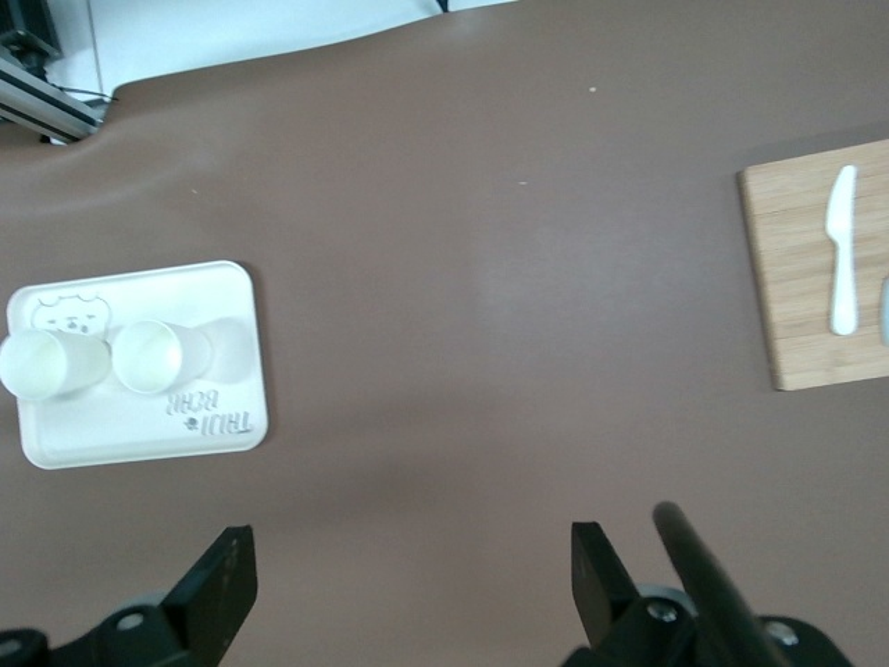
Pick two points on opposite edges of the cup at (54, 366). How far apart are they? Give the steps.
Real size ≈ 7.0 cm
Endpoints: (54, 331), (54, 395)
Size in pixels = 395 - 331 = 64 px
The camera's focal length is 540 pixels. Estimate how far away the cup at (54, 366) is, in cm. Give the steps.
Depth = focal length * real size / size in pixels = 540 * 7.0 / 64 = 59.1 cm
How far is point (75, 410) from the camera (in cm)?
64.6
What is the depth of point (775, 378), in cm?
56.6
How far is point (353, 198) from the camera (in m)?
0.614
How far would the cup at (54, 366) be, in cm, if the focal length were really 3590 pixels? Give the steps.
Depth = focal length * real size / size in pixels = 3590 * 7.0 / 64 = 392.7 cm
